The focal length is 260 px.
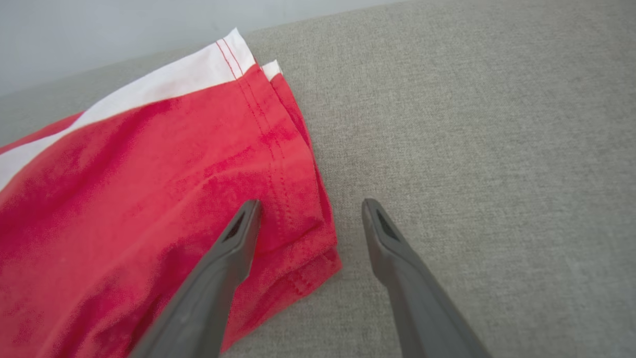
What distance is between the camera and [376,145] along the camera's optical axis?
13.6 centimetres

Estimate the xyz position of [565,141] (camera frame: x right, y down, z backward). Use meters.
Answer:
(0.122, -0.019, -0.121)

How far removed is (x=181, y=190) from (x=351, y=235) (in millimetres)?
86

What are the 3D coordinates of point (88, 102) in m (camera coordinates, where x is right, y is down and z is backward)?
(-0.193, -0.065, -0.208)

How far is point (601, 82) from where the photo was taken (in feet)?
0.441

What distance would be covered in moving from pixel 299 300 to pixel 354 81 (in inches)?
5.09

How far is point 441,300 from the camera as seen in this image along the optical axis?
0.208 ft

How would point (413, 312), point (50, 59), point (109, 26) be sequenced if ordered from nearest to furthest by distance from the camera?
point (413, 312) → point (109, 26) → point (50, 59)

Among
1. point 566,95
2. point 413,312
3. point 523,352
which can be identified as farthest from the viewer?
point 566,95

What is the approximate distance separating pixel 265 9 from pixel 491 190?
345 millimetres

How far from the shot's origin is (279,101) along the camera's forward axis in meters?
0.145

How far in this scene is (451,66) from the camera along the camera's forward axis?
0.155 metres

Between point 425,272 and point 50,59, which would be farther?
point 50,59

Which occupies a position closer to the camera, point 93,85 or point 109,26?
point 93,85

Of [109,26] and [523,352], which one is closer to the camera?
[523,352]

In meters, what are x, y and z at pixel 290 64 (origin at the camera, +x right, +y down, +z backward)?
(-0.020, -0.082, -0.182)

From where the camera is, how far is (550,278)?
0.318 ft

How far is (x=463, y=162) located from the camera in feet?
0.407

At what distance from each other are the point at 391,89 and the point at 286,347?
0.472ft

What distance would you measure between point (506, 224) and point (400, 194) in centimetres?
4.6

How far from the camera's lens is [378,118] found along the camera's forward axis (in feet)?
0.475

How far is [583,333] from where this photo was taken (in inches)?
3.45

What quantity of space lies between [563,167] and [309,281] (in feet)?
0.422
